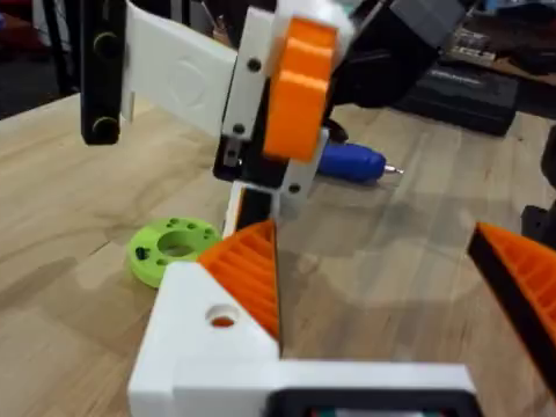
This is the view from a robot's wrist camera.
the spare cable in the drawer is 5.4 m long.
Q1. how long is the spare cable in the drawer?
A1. the spare cable is 5.4 m long.

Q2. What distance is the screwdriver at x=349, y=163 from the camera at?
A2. Depth: 54.8 centimetres.

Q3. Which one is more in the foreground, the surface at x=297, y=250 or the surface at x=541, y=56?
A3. The surface at x=297, y=250 sits closer.

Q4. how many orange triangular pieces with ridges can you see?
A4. there are two of them.

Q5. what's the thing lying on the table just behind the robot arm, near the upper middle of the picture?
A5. a blue screwdriver

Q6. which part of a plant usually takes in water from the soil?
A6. the roots usually take in water from the soil.

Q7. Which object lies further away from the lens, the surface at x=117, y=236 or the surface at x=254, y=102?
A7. It's the surface at x=117, y=236.

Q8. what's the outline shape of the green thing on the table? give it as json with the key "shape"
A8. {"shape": "circle"}

